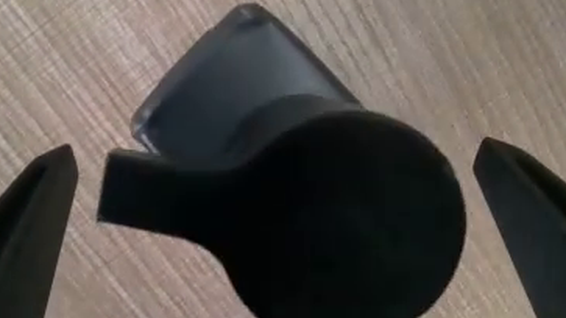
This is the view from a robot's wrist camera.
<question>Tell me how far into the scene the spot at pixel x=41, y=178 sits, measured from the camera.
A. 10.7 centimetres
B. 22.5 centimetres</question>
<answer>A</answer>
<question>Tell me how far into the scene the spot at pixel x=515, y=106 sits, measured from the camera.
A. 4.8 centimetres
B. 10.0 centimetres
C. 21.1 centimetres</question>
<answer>C</answer>
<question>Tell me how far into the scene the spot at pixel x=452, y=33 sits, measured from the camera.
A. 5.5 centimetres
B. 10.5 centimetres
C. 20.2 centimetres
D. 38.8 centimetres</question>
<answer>C</answer>
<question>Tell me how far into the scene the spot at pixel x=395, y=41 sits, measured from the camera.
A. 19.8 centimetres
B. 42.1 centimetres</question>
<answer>A</answer>
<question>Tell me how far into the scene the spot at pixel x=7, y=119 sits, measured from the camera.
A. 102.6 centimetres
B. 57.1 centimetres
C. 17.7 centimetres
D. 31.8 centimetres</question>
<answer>C</answer>
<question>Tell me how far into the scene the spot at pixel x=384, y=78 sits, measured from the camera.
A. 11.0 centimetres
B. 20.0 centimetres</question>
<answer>B</answer>
